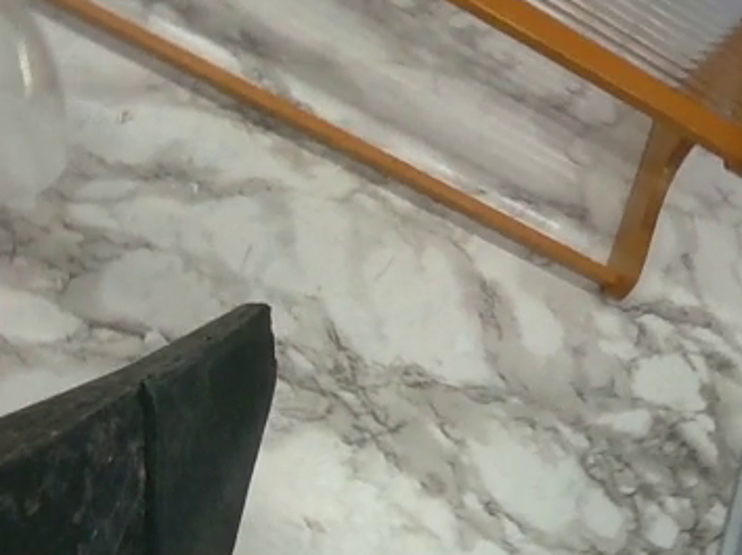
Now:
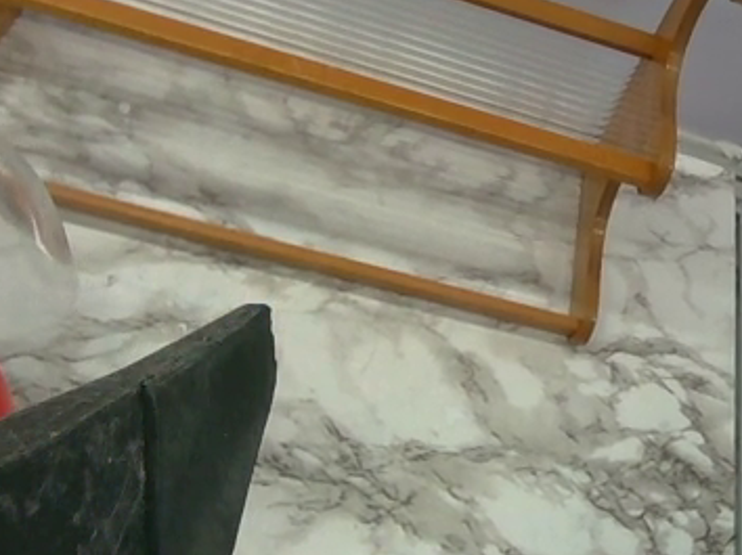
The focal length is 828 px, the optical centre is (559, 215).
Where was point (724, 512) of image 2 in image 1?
[716, 507]
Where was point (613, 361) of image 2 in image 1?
[642, 322]
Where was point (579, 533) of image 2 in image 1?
[565, 499]
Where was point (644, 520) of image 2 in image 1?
[634, 499]
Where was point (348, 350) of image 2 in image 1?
[367, 251]
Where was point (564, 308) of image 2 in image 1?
[605, 255]
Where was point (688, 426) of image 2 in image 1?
[703, 409]
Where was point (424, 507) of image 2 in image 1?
[411, 439]
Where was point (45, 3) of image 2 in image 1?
out of view
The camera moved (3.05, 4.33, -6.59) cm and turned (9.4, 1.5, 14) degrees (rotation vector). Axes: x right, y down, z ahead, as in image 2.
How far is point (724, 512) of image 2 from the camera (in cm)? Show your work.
Match in image 1: (716, 507)
Lens distortion: small
Corrected for the turn = (716, 507) rotated by (-9.4, -1.5, -14) degrees = (792, 618)
Shift in y = 618 - 512 = 106 px
Pixels from centre = 618 - 215 = 403 px
Depth = (focal length × move down - pixels from centre × move ahead) / shift = (828 × 4.33 - 403 × (-6.59)) / 106 = (3585.24 - (-2655.77)) / 106 = 6241.01 / 106 = 58.9 cm
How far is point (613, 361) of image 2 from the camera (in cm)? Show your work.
Match in image 1: (642, 322)
Lens distortion: small
Corrected for the turn = (642, 322) rotated by (-9.4, -1.5, -14) degrees = (664, 441)
Shift in y = 441 - 361 = 80 px
Pixels from centre = 441 - 215 = 226 px
Depth = (focal length × move down - pixels from centre × move ahead) / shift = (828 × 4.33 - 226 × (-6.59)) / 80 = (3585.24 - (-1489.34)) / 80 = 5074.58 / 80 = 63.4 cm
